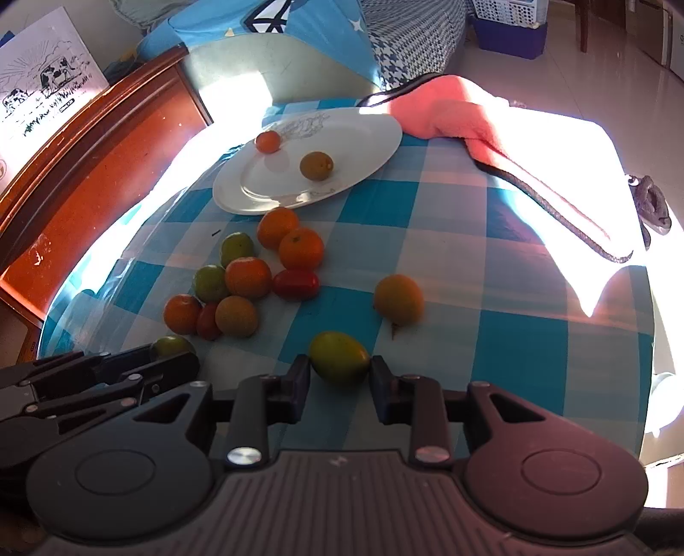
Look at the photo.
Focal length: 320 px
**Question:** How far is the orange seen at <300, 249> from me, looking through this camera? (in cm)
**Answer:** 21.0 cm

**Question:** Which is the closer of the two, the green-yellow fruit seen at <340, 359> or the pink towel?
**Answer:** The green-yellow fruit

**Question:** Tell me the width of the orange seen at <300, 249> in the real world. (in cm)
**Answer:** 3.1 cm

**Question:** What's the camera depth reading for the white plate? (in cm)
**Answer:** 31.4 cm

